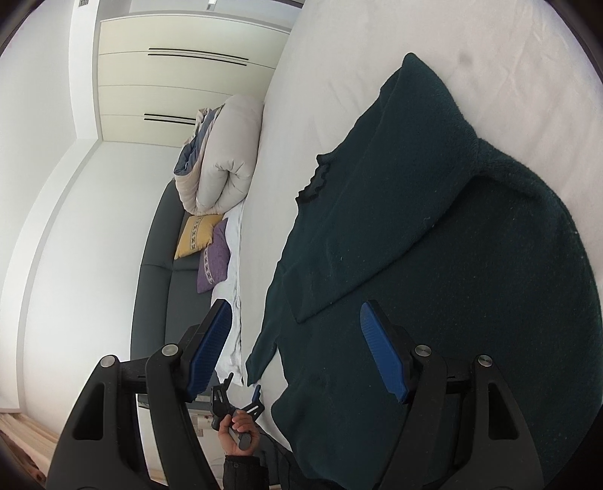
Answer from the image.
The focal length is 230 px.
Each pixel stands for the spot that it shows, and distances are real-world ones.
[INFO] distance between the point at <202, 221> and the point at <189, 297>: 80 cm
[INFO] distance between the point at <424, 272> and the point at <368, 293>: 10 cm
[INFO] distance between the point at <472, 202> and the point at <273, 162>: 105 cm
[INFO] camera proximity the point at <424, 272> vs the point at <202, 221>: the point at <424, 272>
[INFO] camera depth of the point at <368, 293>: 33 cm
[INFO] the point at <273, 162> range from camera: 111 cm
[INFO] the point at <472, 202> depth (from camera): 18 cm
